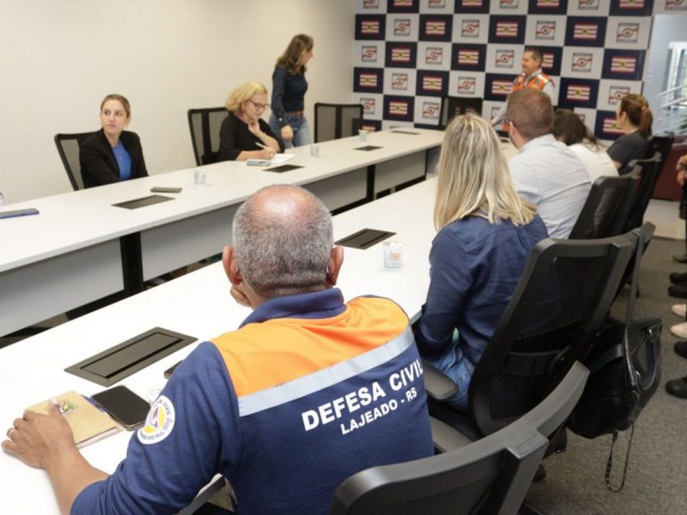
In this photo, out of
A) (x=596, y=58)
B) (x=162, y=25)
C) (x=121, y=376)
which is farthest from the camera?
(x=596, y=58)

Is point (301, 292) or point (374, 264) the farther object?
point (374, 264)

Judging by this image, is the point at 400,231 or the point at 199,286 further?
the point at 400,231

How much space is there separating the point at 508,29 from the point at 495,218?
226 inches

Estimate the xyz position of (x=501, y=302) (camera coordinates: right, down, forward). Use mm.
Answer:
(414, 118, 1661)

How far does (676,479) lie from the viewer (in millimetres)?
2196

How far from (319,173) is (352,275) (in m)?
1.75

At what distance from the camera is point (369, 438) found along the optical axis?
3.00 ft

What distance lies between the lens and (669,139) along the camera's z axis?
3.93m

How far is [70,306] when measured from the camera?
2.56 metres

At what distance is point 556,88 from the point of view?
665cm

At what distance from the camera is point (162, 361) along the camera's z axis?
155cm

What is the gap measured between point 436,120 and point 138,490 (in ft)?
23.2

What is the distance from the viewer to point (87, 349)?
1605 mm

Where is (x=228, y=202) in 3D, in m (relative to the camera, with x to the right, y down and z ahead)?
(-0.57, -0.27, 3.14)

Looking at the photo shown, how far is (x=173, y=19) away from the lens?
17.6 ft

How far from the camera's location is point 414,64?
746 cm

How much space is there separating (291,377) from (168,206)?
2.27 metres

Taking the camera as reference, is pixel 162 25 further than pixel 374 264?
Yes

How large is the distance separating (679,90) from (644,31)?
297 cm

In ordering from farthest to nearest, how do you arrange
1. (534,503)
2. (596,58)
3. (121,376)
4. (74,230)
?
1. (596,58)
2. (74,230)
3. (534,503)
4. (121,376)

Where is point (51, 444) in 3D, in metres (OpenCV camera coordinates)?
(-0.52, 0.33, 1.13)

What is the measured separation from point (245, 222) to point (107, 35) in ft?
14.6
